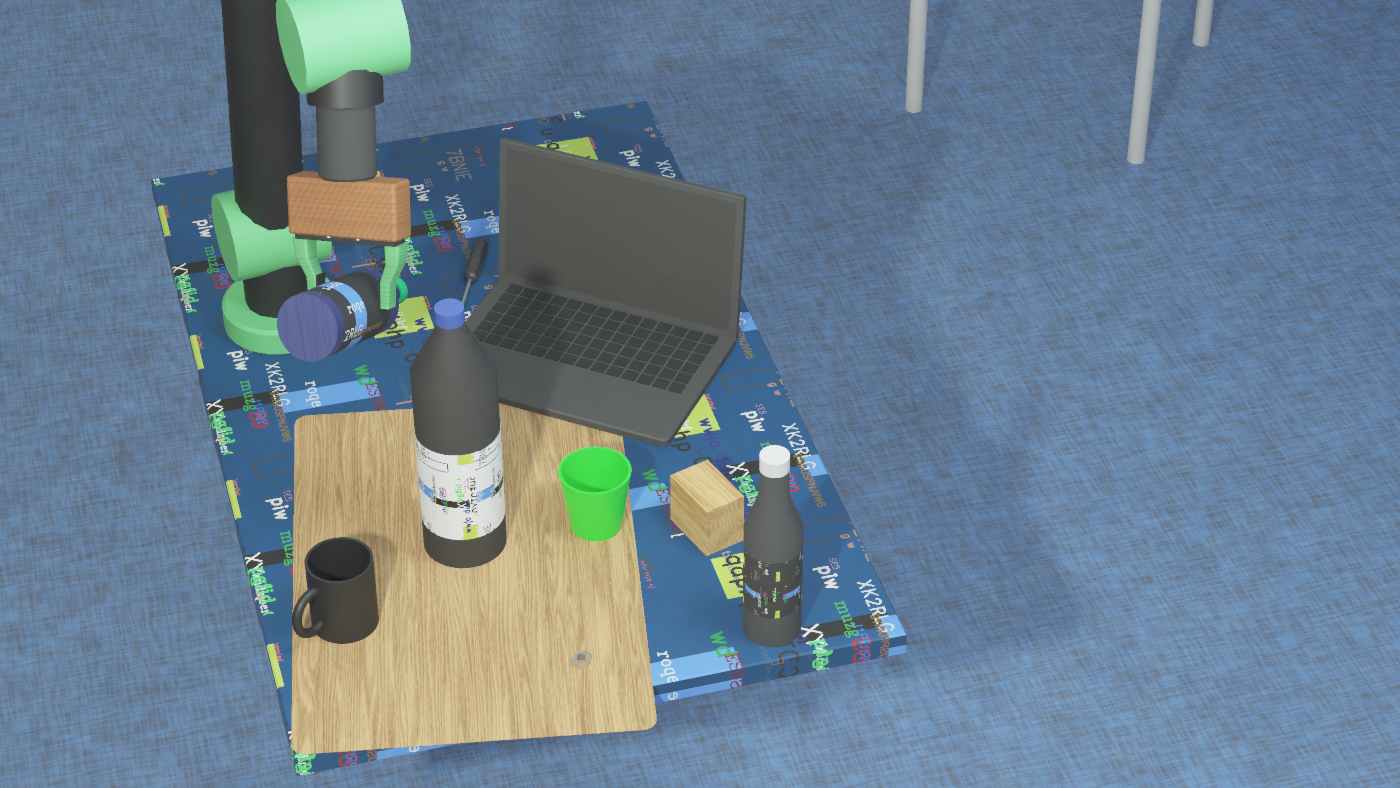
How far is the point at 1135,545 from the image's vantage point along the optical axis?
4163mm

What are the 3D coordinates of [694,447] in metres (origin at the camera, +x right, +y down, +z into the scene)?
(-0.006, 0.059, 3.339)

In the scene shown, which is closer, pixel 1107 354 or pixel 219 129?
pixel 1107 354

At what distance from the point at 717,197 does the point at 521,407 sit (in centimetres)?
32.1

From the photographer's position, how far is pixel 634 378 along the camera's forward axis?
3.413 m

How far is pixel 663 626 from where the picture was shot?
10.226 ft

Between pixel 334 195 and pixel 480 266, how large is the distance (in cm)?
50.7

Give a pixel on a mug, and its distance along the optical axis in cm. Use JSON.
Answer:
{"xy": [339, 592], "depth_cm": 305.3}

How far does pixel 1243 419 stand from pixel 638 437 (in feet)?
4.387

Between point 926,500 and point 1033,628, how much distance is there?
0.949ft

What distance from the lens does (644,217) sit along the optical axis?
11.274 feet

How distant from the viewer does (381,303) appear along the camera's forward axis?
310.8 centimetres

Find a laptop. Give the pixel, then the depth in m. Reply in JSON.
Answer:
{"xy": [610, 291], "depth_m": 3.506}

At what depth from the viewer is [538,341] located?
11.370ft

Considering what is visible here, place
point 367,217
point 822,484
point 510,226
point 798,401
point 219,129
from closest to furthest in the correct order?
point 367,217
point 822,484
point 510,226
point 798,401
point 219,129

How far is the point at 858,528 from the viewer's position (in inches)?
165.04

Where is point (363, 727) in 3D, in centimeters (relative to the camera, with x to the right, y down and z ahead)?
(-33.3, 33.0, 300.5)

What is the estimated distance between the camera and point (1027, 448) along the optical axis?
4324 mm

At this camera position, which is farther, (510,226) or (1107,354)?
(1107,354)
